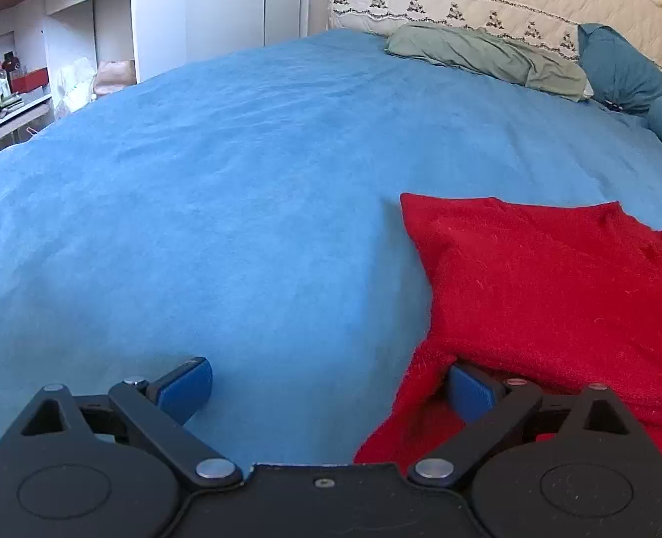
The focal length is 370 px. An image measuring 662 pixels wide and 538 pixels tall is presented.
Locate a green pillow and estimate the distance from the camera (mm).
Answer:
[488,55], 867 mm

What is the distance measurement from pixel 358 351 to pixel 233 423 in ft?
0.195

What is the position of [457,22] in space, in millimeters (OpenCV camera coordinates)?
(481, -931, 1113)

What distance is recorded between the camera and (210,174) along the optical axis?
0.848 feet

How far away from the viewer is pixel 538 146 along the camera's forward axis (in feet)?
1.342

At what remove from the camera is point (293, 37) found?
4.356 feet

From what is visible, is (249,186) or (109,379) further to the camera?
(249,186)

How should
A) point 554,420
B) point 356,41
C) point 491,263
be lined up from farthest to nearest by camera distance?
1. point 356,41
2. point 491,263
3. point 554,420

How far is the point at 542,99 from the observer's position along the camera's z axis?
72.3 cm

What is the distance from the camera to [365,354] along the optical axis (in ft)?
0.497

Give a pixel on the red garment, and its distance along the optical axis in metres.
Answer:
[567, 281], 0.176 metres

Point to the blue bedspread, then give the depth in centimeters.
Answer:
(229, 207), 22.7 centimeters

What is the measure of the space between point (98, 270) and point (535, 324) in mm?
220

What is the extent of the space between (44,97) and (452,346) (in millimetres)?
1055

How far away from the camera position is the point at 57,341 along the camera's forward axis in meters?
0.134

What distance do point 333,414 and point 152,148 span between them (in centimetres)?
27.8

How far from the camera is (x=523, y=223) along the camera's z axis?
22.1 centimetres

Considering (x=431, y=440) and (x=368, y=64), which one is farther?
(x=368, y=64)

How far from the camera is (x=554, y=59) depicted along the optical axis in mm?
846

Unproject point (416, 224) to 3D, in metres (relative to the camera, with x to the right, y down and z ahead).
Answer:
(0.052, -0.027, 0.220)
